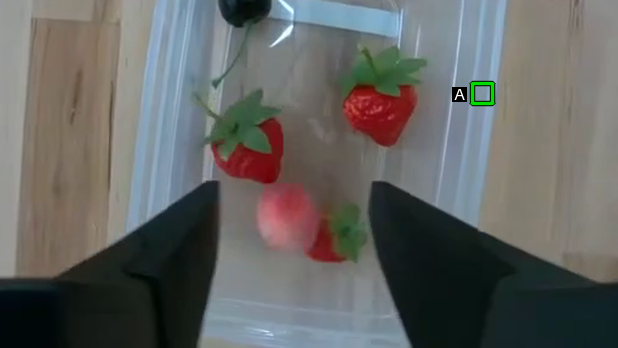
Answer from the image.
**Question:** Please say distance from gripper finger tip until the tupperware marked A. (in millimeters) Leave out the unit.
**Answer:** 83

